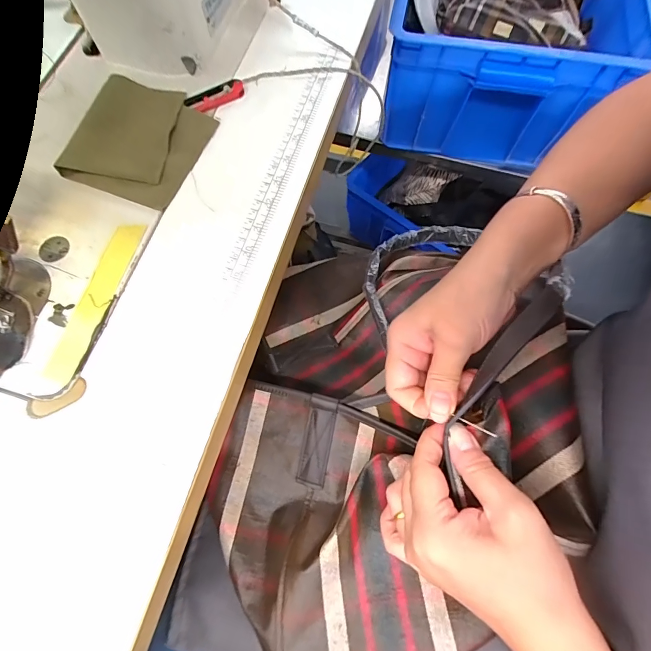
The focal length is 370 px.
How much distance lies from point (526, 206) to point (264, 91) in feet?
0.898

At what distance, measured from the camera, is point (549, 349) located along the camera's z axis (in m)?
0.290

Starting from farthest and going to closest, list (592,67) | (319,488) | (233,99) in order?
(592,67), (233,99), (319,488)

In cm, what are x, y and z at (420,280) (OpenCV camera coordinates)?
(9.9, -4.7, 38.4)

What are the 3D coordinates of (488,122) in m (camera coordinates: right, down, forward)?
(0.257, -0.319, 0.584)

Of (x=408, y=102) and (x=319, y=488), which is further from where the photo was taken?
(x=408, y=102)

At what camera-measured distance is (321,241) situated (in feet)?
1.822

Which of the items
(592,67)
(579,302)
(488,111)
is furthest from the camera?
(579,302)

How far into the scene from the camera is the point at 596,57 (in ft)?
1.530

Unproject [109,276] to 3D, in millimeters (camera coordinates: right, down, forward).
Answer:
(-177, -41, 304)

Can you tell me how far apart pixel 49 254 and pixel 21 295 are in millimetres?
40

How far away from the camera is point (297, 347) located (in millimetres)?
419

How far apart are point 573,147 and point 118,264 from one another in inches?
14.49

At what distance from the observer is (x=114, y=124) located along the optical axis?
1.101 feet

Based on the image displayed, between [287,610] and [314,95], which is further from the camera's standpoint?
[314,95]

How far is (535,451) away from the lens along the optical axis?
26.6cm

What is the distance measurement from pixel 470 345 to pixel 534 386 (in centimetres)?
8.3

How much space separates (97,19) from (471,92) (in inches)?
18.38

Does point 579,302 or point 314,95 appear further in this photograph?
point 579,302

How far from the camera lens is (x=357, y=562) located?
29.1 centimetres

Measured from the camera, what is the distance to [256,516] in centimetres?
32.8

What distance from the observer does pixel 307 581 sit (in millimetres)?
281

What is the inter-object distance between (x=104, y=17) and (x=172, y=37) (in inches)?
2.30
